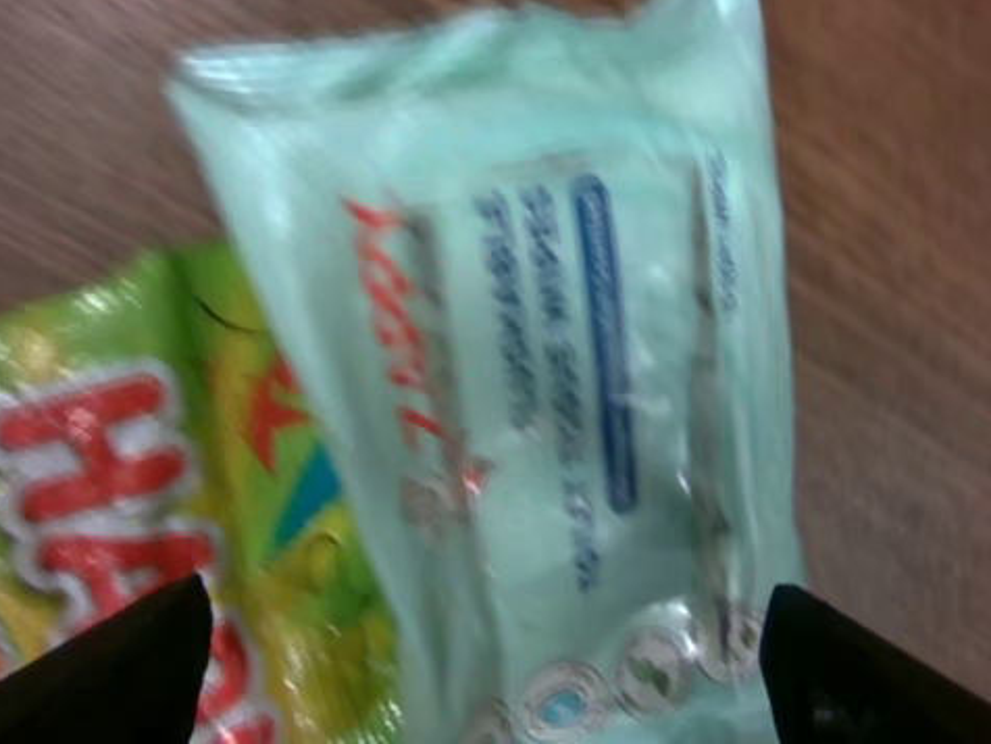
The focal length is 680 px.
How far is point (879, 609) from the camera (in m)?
0.134
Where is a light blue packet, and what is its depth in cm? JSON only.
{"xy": [494, 180], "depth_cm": 8.9}
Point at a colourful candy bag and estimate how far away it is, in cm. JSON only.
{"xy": [78, 455], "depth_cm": 9.4}
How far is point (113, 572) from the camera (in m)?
0.097
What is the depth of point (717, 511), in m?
0.104
